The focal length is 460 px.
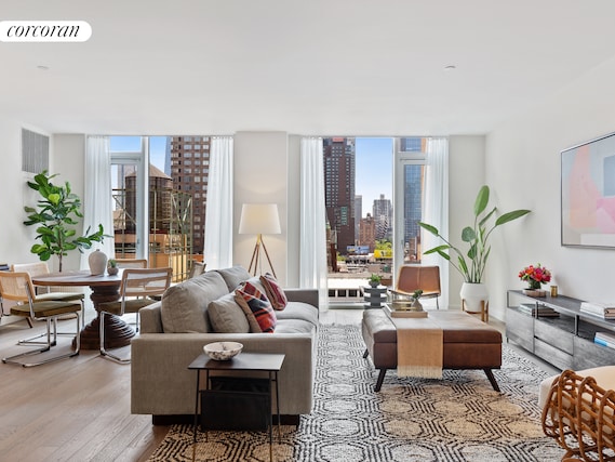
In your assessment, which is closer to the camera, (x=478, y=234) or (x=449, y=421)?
(x=449, y=421)

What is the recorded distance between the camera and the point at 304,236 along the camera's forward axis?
22.6 feet

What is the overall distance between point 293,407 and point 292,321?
1034 millimetres

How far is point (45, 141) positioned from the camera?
6793 millimetres

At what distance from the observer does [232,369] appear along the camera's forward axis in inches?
89.2

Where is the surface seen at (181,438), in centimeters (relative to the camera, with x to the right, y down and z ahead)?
(-69, 114, 256)

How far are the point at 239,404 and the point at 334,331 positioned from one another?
3.04 meters

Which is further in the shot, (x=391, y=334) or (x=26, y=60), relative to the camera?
(x=26, y=60)

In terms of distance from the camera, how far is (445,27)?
10.6 ft

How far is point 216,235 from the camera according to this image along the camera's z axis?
269 inches

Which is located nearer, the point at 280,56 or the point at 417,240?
the point at 280,56

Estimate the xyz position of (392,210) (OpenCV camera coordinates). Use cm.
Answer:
(131, -31, 707)

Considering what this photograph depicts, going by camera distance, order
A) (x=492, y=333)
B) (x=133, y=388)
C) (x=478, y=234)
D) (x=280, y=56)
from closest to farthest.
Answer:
(x=133, y=388)
(x=492, y=333)
(x=280, y=56)
(x=478, y=234)

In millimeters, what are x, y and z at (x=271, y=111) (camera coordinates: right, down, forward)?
(-425, -1423, 5553)

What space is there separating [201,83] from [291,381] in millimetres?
3132

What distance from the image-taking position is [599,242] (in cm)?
383

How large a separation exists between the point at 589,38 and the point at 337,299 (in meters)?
4.81

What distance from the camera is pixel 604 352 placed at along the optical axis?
311 centimetres

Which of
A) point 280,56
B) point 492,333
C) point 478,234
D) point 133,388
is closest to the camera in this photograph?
point 133,388

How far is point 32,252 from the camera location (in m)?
6.11

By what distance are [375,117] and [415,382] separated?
11.2 ft

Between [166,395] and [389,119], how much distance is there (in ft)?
14.5

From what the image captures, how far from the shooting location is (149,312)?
111 inches
